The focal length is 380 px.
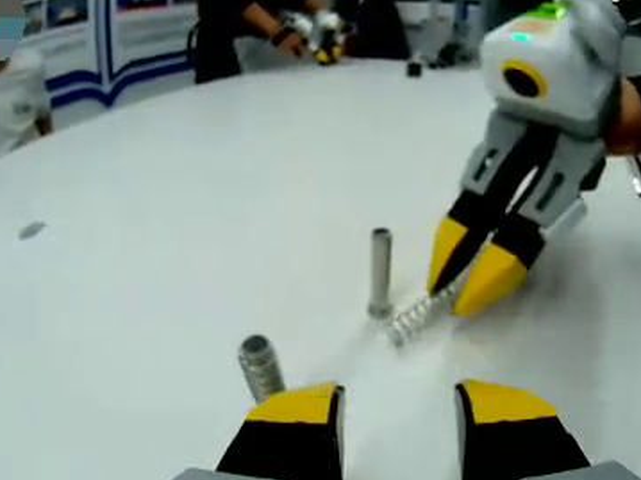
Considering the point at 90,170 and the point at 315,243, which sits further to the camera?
the point at 90,170

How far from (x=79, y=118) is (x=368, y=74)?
1.661m

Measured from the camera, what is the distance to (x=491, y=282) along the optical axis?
0.618 ft

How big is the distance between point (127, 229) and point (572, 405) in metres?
0.383

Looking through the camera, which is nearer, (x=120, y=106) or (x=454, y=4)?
(x=120, y=106)

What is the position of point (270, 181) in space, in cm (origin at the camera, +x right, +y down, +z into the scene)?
(-5.7, -6.5, 41.9)

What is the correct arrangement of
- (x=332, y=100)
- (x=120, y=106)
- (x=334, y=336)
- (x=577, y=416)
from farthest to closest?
1. (x=120, y=106)
2. (x=332, y=100)
3. (x=334, y=336)
4. (x=577, y=416)

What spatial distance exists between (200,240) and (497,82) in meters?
0.260

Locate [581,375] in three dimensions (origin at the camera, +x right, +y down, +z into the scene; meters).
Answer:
(0.141, 0.081, 0.167)

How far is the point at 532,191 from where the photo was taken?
18.6 centimetres

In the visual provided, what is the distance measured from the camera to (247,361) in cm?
14.0

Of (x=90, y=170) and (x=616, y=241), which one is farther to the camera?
(x=90, y=170)

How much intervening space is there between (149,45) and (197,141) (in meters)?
1.891

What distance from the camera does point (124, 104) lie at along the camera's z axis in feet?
6.423

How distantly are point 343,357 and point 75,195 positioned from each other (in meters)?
0.416

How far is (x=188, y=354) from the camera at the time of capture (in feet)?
0.694

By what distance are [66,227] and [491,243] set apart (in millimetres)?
407

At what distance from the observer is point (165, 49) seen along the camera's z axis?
2.020 meters

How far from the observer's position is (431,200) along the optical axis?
359mm

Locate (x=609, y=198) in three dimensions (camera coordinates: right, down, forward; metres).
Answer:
(0.328, -0.042, 0.340)

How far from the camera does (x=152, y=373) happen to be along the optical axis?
0.650 feet

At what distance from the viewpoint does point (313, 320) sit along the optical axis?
23.3 centimetres

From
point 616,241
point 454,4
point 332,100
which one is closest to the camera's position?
point 616,241
